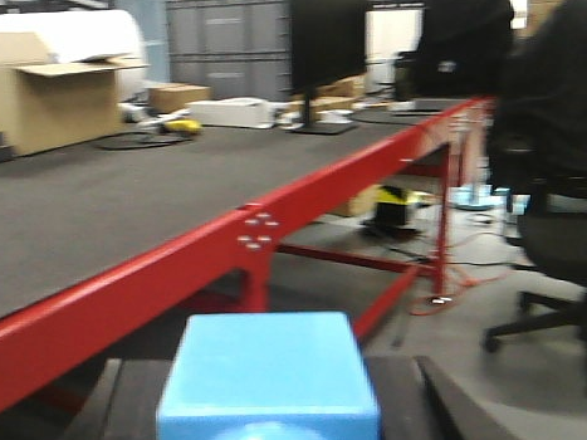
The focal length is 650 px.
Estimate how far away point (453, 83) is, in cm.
251.3
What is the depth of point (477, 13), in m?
2.338
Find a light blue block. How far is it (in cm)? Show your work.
Position in the image: (272, 382)
Opposite edges: (156, 434), (380, 434)
Apparent size = 380 - 156 = 224 px
Physical size ~ 3.1 cm
Depth = focal length * physical size / apparent size = 650 * 3.1 / 224 = 9.0 cm
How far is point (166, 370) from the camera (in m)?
0.114
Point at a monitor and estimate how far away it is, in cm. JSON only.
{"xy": [328, 29], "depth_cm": 190.0}
